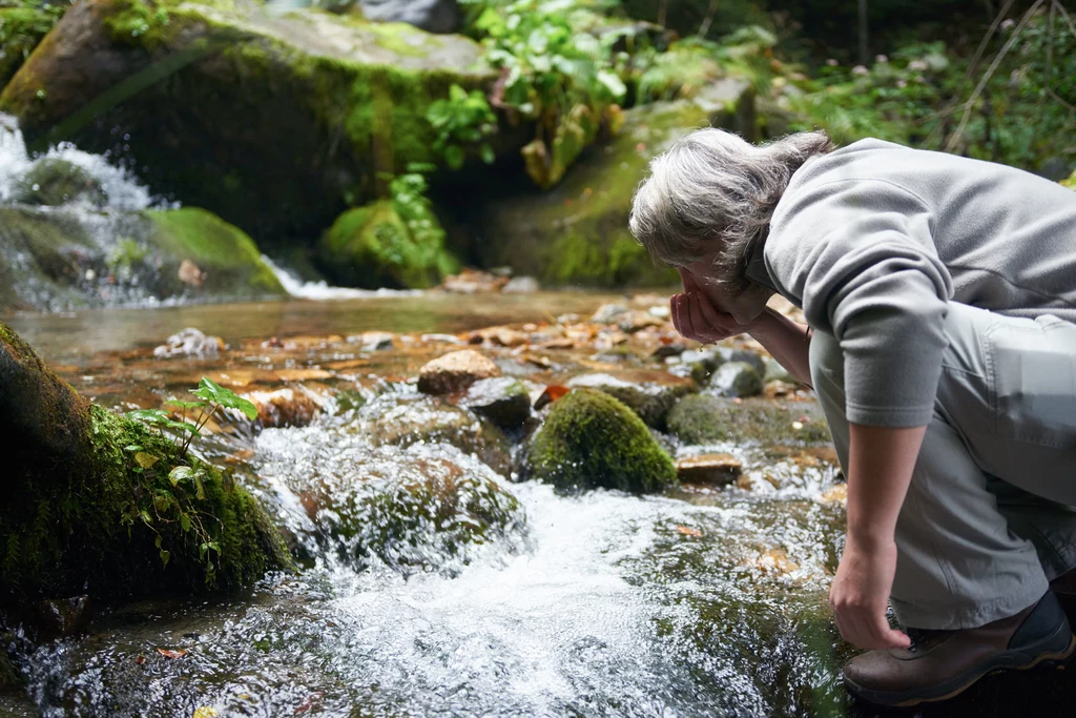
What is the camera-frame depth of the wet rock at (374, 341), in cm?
438.3
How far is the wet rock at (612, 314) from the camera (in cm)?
560.2
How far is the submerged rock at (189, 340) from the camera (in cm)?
395.3
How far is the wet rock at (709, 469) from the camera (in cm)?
285.0
